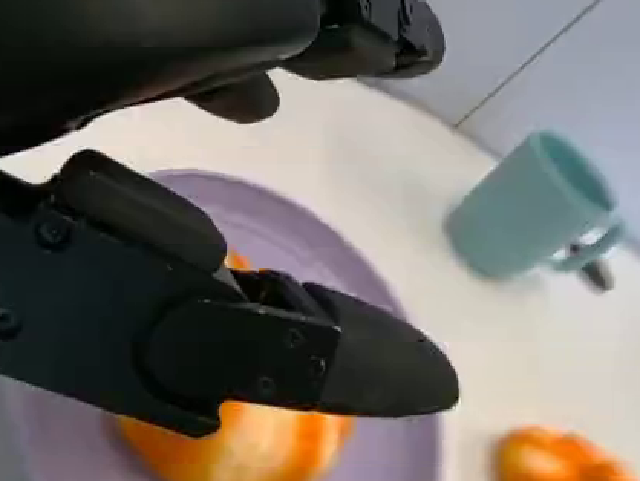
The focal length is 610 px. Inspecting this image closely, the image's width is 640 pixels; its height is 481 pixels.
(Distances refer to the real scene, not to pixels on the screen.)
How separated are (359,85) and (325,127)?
81 millimetres

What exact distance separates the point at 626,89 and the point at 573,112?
0.149ft

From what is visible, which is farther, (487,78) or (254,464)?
(487,78)

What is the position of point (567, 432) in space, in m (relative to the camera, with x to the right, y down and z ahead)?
(0.143, 0.111, 0.354)

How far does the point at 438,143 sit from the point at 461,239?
0.106 meters

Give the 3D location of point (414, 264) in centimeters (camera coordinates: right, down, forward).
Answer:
(5.9, 1.4, 37.9)

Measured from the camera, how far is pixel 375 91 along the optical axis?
19.06 inches

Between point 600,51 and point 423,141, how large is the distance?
0.160 meters

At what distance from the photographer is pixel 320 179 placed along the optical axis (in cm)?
37.9

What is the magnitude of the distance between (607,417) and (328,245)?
21.6 cm

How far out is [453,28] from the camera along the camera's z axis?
466mm

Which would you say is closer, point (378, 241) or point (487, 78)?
point (378, 241)

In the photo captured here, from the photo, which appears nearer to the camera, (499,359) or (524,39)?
(499,359)

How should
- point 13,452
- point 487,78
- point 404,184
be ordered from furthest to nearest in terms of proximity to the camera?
point 487,78, point 404,184, point 13,452

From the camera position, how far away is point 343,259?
314mm

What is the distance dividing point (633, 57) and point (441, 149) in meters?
0.170

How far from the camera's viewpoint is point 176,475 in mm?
208

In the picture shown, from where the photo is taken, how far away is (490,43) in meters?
0.473

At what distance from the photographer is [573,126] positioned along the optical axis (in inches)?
20.55

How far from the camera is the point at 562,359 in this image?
0.395 meters

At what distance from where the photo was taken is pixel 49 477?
19.2cm

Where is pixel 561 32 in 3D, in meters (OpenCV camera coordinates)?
(0.190, -0.164, 0.460)

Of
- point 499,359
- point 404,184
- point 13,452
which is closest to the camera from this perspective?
point 13,452
